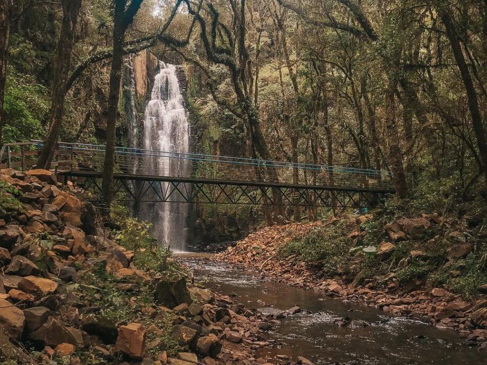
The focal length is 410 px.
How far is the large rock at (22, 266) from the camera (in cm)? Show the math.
Opposite edges: (6, 267), (40, 273)
True span ≈ 39.1 cm
Apparent span = sqrt((40 - 6)^2 + (273 - 267)^2) = 35 px
Distance = focal length * true span / apparent span = 410 * 39.1 / 35 = 458.0 cm
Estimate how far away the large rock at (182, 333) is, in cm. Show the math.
Opposite edges: (171, 330), (195, 338)
True span ≈ 33.4 cm
Apparent span = sqrt((195 - 171)^2 + (338 - 330)^2) = 25 px
Distance = focal length * true span / apparent span = 410 * 33.4 / 25 = 547.8 cm
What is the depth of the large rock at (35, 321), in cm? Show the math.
Opposite edges: (23, 312), (50, 312)
True span ≈ 25.7 cm
Apparent span = 50 - 23 = 27 px
Distance = focal length * true span / apparent span = 410 * 25.7 / 27 = 390.3 cm
